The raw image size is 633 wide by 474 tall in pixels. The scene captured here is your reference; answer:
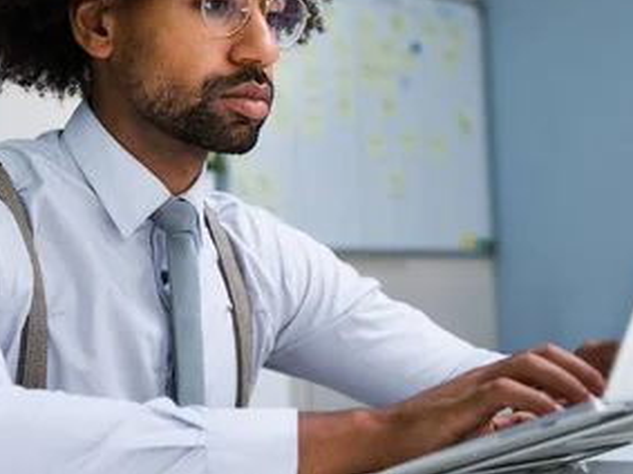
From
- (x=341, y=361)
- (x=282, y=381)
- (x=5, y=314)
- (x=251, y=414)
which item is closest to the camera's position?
(x=251, y=414)

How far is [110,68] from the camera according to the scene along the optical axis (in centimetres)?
172

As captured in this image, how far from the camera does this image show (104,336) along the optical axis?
1499 mm

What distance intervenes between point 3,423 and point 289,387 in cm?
248

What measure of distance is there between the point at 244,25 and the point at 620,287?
10.1ft

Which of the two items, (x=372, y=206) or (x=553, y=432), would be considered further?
(x=372, y=206)

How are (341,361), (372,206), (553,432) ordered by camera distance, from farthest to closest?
(372,206)
(341,361)
(553,432)

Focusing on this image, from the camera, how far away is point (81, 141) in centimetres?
160

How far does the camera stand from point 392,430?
116cm

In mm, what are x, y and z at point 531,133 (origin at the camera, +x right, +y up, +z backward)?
(714, 346, -4725)

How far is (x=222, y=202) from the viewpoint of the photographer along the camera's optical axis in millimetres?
1806

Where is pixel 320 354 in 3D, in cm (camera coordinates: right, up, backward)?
(1, -15, -180)

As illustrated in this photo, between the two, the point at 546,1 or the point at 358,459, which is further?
the point at 546,1

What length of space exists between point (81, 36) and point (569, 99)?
10.1 ft

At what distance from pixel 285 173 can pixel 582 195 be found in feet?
3.44

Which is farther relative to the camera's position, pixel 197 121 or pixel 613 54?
pixel 613 54

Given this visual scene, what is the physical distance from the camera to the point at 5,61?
1.89m

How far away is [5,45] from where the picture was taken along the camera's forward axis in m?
1.87

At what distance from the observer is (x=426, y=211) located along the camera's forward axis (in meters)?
4.56

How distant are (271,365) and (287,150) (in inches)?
91.3

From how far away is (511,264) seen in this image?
15.7ft

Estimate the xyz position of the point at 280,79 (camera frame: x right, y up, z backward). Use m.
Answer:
(-0.10, 0.46, -4.15)

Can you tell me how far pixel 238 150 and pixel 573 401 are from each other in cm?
63
